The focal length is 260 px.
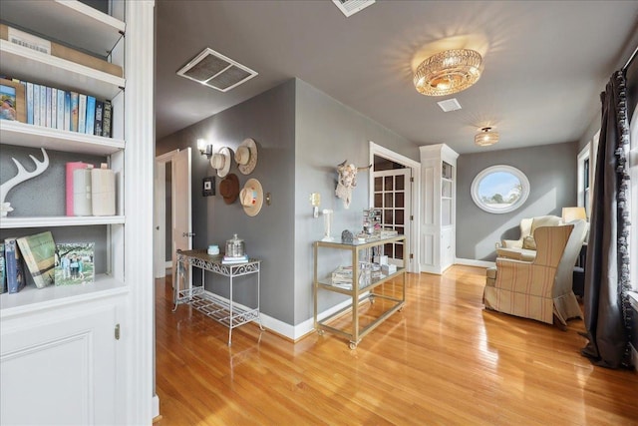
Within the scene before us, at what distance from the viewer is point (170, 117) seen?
346 cm

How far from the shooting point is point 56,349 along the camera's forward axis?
108 centimetres

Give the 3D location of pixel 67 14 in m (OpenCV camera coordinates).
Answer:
(-1.09, -0.86, 1.14)

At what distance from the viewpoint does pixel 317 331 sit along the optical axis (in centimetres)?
259

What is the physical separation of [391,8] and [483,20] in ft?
2.08

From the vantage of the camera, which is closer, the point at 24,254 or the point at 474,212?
the point at 24,254

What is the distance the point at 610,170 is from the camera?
6.66 feet

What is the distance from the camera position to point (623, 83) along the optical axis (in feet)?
6.57

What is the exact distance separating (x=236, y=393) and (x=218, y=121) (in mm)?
2915

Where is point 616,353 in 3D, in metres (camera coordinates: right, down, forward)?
(2.27, 1.07, 2.00)

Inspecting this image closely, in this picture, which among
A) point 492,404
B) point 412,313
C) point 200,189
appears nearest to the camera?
point 492,404

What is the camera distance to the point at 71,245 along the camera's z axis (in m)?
1.24

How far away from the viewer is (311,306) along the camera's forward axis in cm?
264

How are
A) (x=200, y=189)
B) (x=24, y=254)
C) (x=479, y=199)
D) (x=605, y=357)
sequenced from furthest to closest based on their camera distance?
(x=479, y=199), (x=200, y=189), (x=605, y=357), (x=24, y=254)

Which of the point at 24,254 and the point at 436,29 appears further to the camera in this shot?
the point at 436,29

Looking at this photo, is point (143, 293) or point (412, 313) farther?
point (412, 313)

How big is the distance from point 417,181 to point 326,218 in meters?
3.03

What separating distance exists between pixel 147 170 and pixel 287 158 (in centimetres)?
133

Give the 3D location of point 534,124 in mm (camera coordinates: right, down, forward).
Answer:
(3104, -1276, 3771)

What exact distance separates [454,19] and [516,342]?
272cm

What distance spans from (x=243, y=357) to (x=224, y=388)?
14.9 inches

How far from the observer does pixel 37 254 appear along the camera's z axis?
1165 millimetres

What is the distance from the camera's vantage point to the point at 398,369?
2.00 m
